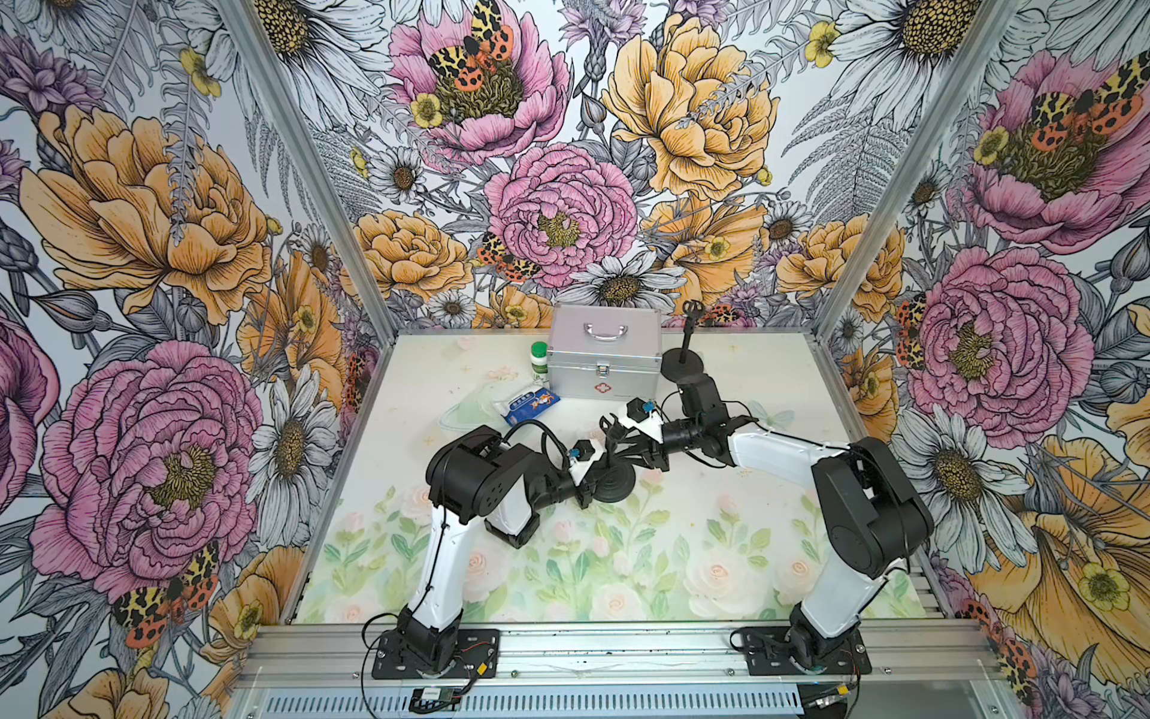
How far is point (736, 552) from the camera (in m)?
0.871
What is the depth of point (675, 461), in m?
0.828
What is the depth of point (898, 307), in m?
0.979
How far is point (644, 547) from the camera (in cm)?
87.2
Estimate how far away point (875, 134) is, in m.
0.885
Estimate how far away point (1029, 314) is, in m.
0.691
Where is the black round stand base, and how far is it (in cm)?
(671, 365), 115.7 cm
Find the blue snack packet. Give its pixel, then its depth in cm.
(526, 408), 104.2 cm
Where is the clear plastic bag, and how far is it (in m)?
(483, 408), 1.076 m
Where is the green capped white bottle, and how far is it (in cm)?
(538, 355), 105.6 cm
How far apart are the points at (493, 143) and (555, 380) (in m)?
0.514
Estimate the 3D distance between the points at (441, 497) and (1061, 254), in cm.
92.3
